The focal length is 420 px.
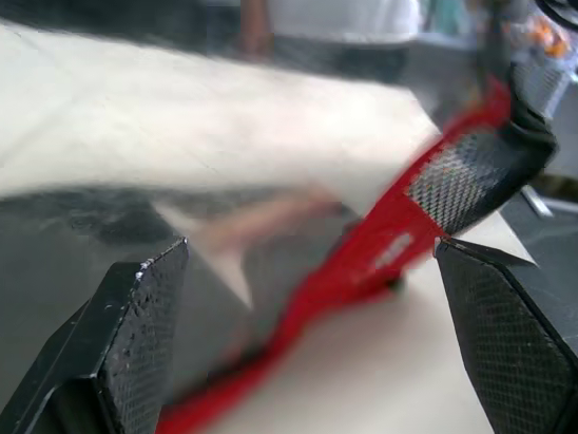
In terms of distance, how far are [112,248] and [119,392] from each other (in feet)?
0.570

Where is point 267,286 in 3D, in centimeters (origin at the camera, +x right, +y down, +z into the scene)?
(-1.2, 3.7, 22.0)

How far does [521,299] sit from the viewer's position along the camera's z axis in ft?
0.229

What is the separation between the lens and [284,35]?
0.906 metres

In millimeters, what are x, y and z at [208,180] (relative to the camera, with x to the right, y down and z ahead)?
(-60, -27, 306)

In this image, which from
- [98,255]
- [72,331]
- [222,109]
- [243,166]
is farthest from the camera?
[222,109]

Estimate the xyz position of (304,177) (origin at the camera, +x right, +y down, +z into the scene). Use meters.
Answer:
(0.012, -0.032, 0.342)

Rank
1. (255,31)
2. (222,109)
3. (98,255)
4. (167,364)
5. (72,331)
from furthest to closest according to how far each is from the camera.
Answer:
1. (255,31)
2. (222,109)
3. (98,255)
4. (167,364)
5. (72,331)

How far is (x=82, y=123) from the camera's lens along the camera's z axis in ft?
1.135

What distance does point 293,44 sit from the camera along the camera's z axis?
35.78 inches

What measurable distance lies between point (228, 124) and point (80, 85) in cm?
15.9

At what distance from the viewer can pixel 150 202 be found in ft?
0.871

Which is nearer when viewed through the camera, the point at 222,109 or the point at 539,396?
the point at 539,396

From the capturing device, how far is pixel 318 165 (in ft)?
1.204

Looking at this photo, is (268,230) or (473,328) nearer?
(473,328)

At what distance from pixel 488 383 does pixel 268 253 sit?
0.174 meters

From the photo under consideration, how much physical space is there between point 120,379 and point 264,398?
4.57 inches

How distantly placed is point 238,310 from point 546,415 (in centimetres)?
15.3

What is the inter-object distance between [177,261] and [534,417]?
73mm

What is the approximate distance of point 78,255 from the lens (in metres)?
0.211

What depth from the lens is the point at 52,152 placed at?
29.6 cm

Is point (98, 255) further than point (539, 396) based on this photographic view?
Yes

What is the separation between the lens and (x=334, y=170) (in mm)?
365
